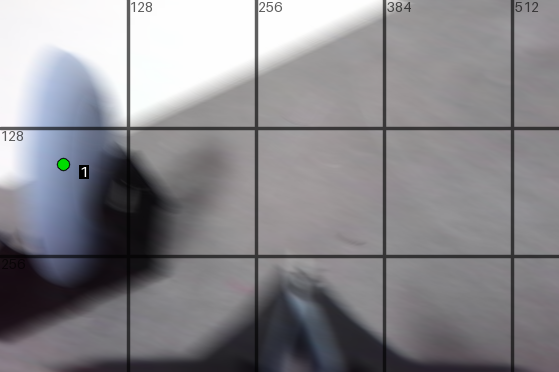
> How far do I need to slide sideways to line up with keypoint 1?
161 millimeters left
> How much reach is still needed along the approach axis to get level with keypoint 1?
164 millimeters
